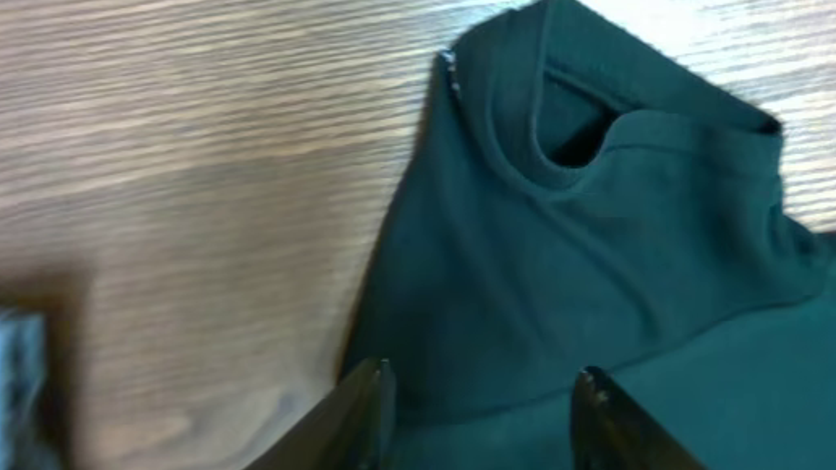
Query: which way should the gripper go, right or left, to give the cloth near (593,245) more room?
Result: left
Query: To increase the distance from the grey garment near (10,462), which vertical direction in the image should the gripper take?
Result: up
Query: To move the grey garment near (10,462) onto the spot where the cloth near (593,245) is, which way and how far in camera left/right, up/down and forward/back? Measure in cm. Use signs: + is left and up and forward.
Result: -18.3, +6.2, +4.0
